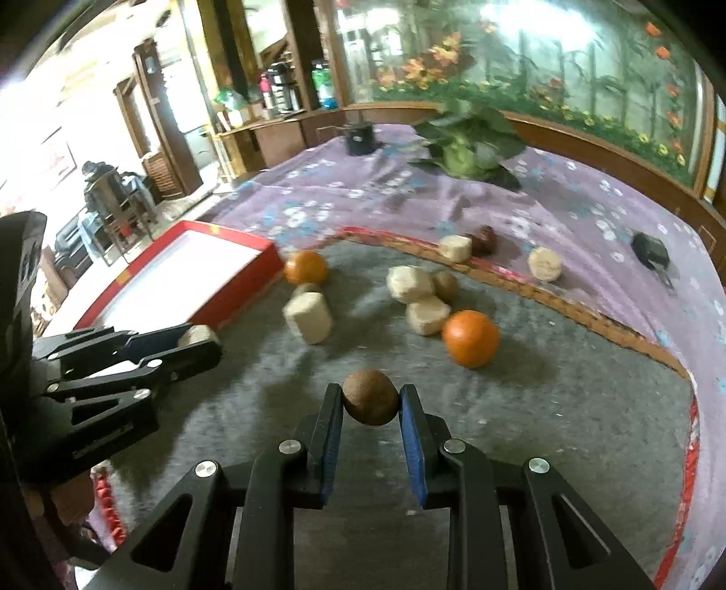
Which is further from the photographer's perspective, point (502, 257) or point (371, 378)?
point (502, 257)

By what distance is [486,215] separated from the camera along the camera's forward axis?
0.265 m

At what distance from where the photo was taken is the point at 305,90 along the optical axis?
1.135 m

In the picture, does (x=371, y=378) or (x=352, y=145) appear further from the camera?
(x=352, y=145)

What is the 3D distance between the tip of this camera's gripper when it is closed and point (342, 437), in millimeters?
39

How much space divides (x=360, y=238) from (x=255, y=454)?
20.6cm

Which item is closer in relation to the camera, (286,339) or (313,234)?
(286,339)

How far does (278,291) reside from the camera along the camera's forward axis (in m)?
0.235

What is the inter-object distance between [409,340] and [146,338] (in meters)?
0.174

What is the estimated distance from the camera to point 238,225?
35.0 centimetres

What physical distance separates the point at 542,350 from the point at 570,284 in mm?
82

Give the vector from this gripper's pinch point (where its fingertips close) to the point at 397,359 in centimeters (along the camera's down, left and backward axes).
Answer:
(-1.3, -1.9, -5.0)

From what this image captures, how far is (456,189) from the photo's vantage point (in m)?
0.309

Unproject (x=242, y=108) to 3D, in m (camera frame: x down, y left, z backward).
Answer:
(-1.455, 0.838, -1.345)

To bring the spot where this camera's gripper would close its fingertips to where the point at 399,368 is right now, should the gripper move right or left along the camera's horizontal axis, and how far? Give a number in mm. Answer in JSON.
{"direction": "right", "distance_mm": 20}

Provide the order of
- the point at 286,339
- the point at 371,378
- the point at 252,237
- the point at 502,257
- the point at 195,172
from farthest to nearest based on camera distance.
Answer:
1. the point at 195,172
2. the point at 252,237
3. the point at 502,257
4. the point at 286,339
5. the point at 371,378

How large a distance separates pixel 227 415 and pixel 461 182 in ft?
1.166

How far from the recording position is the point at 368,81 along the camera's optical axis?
3.322 ft

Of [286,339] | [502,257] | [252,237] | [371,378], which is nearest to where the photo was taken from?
[371,378]

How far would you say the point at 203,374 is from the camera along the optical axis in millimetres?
188

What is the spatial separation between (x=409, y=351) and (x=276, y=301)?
0.120 meters

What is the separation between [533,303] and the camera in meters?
0.185

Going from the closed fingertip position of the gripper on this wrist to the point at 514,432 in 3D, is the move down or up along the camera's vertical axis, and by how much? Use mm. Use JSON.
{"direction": "down", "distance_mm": 26}

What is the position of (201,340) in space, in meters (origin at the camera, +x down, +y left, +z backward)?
(0.011, 0.101, -0.151)

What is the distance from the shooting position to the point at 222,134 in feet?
4.801

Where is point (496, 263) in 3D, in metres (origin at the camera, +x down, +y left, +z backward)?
(-0.053, -0.115, -0.224)

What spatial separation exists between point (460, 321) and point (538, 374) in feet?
0.220
